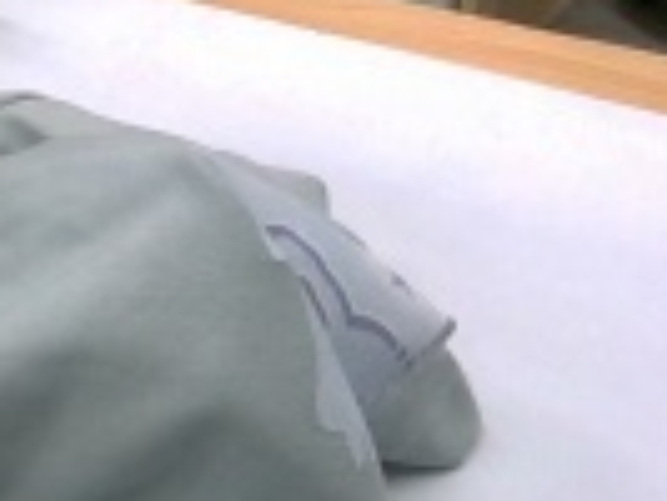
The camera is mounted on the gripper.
Question: Distance from camera: which is greater, point (72, 147) or point (569, 57)?
Answer: point (569, 57)

Question: For this image, is the camera closer to point (323, 403) or not, when compared with point (373, 217)?
Answer: yes

Question: How far away does point (67, 393) sit from the point where this was shot?
Answer: 16.8 cm

Question: Along the viewing direction, how far away is point (178, 232)?
Answer: 17.7 cm

Question: How far is point (142, 443) from where the picture was taken?
Answer: 17.0 cm

